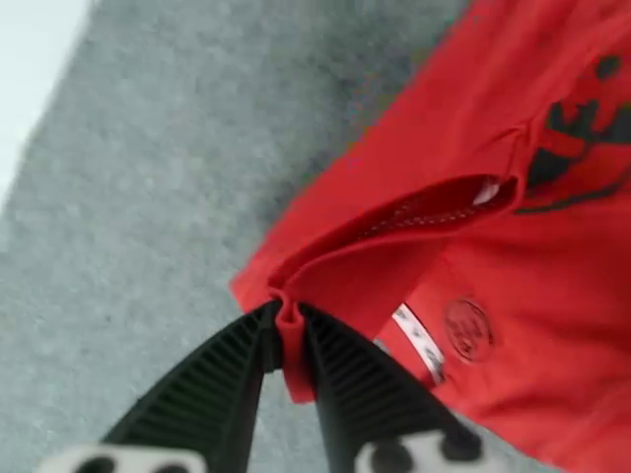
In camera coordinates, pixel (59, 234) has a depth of 322 millimetres.
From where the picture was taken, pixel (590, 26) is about 189 millimetres away.
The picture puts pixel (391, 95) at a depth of 234 millimetres.
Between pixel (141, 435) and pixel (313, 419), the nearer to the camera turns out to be pixel (141, 435).
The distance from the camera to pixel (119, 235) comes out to 303 millimetres.
